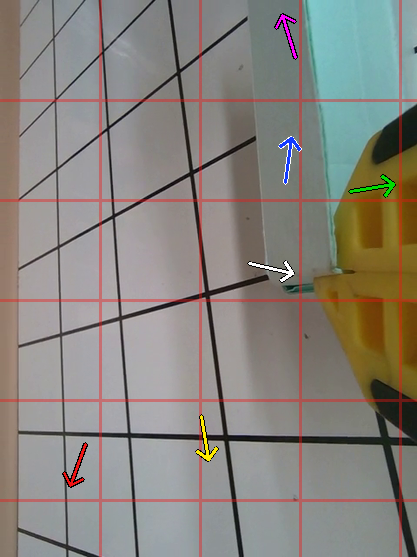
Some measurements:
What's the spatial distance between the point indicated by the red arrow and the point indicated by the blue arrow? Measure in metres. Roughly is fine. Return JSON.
{"value_m": 0.37}
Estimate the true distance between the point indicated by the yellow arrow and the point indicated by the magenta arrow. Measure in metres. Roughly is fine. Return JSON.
{"value_m": 0.24}
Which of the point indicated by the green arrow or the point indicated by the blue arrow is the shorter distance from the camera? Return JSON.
{"value": "point indicated by the green arrow"}
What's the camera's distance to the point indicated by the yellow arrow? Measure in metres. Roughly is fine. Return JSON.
{"value_m": 0.24}
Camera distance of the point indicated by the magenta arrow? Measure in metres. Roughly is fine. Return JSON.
{"value_m": 0.10}
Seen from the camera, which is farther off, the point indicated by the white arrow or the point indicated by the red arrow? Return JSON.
{"value": "point indicated by the red arrow"}
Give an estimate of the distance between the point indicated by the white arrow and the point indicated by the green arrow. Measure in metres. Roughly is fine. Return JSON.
{"value_m": 0.04}
